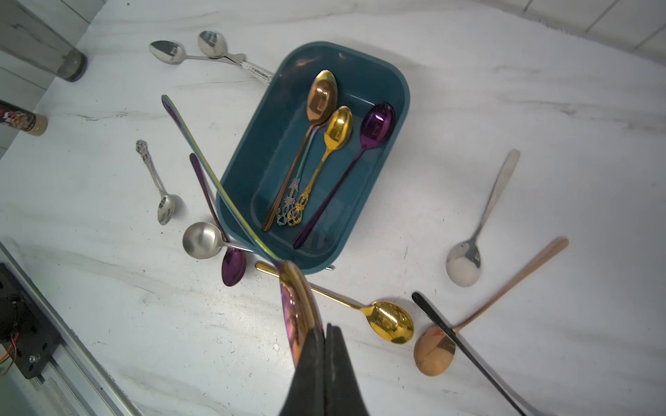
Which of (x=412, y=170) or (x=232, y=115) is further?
(x=232, y=115)

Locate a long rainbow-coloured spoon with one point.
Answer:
(216,180)

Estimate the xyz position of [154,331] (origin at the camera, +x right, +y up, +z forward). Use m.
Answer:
(-0.244, -0.167, 0.338)

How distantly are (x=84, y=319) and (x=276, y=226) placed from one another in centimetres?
34.1

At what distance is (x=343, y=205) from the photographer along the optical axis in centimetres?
31.1

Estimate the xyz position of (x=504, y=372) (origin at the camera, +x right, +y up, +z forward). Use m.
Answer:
(0.196, -0.166, 0.252)

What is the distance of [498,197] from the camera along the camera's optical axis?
278 mm

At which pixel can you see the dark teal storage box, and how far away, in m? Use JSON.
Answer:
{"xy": [403, 93], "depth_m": 0.255}

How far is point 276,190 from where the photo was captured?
13.08 inches

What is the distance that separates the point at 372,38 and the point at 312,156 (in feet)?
0.61

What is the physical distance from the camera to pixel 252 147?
0.30 m

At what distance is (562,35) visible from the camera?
294 mm

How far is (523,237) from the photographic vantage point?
0.878ft

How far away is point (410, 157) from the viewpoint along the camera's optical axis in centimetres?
30.6

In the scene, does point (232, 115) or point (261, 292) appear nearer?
point (261, 292)

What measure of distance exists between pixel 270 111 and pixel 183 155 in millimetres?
181

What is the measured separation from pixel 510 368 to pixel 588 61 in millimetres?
351

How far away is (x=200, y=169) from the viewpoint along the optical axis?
0.36m

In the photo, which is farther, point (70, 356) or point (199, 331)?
point (70, 356)
